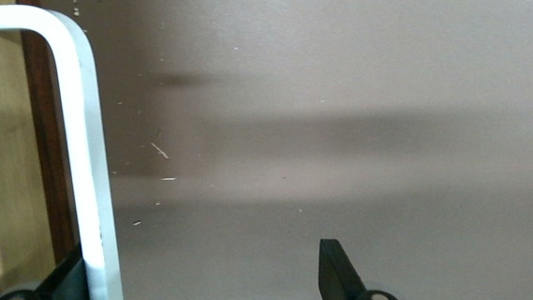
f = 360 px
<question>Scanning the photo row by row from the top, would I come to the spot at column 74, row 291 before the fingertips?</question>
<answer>No.</answer>
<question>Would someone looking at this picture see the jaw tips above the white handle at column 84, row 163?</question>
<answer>No.</answer>
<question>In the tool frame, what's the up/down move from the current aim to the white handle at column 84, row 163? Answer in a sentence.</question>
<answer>In the wrist camera image, the vertical offset of the white handle at column 84, row 163 from the gripper's pointing line is 4.9 centimetres up.</answer>
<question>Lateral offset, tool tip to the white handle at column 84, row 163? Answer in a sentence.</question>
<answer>For the fingers to line up with the white handle at column 84, row 163, the hand should shift 3.9 centimetres to the left.</answer>
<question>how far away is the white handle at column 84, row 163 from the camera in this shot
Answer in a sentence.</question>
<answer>Along the camera's viewing axis, the white handle at column 84, row 163 is 11.8 centimetres out.</answer>
